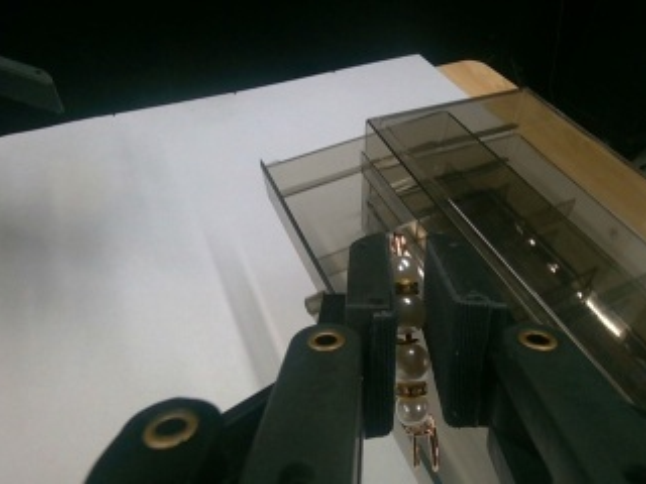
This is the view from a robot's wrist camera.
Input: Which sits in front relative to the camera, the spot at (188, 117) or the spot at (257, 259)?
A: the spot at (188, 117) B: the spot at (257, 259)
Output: B
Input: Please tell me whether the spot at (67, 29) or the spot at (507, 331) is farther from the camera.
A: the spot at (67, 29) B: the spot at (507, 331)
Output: A
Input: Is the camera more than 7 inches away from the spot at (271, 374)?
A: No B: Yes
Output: B
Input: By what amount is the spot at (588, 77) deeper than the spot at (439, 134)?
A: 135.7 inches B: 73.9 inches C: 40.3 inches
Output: C
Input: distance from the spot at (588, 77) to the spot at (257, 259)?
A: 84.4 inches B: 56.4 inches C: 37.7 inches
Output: B
